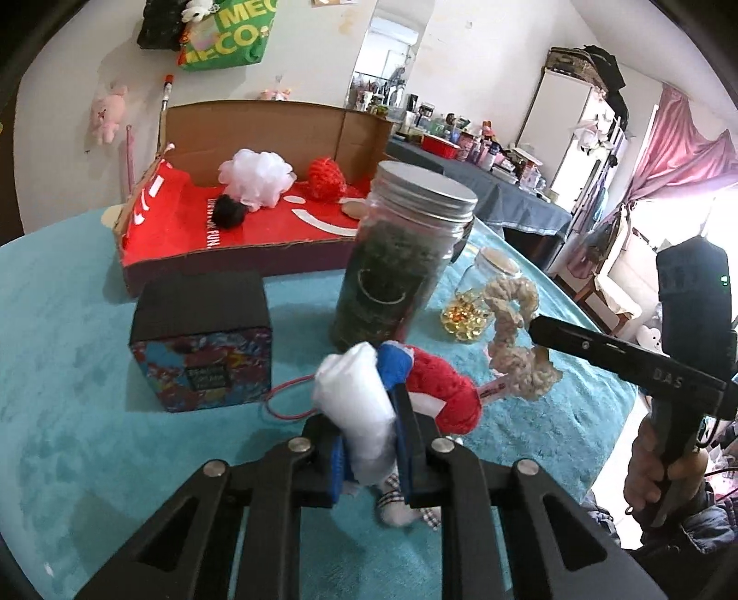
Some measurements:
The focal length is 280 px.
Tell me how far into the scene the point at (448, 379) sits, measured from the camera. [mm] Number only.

169

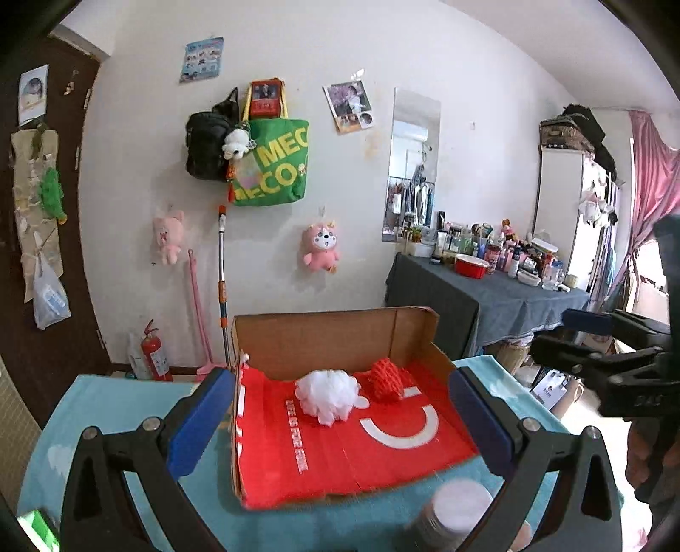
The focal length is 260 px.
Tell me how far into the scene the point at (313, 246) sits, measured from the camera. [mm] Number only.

1206

